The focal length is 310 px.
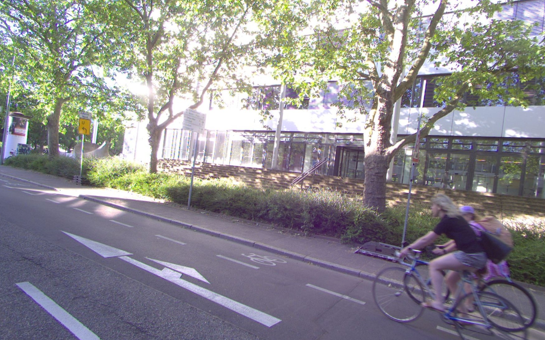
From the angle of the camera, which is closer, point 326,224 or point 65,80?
point 326,224

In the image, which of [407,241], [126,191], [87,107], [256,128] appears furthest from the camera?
[256,128]

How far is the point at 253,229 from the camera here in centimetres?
914

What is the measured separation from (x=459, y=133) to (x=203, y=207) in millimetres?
15657

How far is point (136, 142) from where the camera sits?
29191 millimetres

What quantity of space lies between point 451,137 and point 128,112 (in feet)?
58.6

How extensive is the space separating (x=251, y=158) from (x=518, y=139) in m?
18.4

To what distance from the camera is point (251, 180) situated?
1911 cm

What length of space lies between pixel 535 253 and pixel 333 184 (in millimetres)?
10976

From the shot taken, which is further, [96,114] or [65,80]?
[96,114]

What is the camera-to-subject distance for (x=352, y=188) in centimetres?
1619

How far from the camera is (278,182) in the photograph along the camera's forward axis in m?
18.0

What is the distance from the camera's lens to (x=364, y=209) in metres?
8.42

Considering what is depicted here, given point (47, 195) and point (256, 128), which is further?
point (256, 128)

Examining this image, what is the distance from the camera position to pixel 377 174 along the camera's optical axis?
8.50 m

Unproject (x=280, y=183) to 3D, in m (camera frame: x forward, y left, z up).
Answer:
(17.92, -0.48, -0.80)

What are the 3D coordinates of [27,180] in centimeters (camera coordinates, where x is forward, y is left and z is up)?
(1523, 1190, -52)

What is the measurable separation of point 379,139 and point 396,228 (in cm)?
243

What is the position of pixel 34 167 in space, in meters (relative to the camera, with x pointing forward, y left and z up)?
(19.43, 14.79, 0.13)

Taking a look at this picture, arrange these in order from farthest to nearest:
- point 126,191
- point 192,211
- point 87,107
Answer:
point 87,107 > point 126,191 > point 192,211

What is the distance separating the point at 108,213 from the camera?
30.9 ft

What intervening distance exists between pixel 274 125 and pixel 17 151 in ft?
63.1

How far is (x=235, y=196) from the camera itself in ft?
36.4
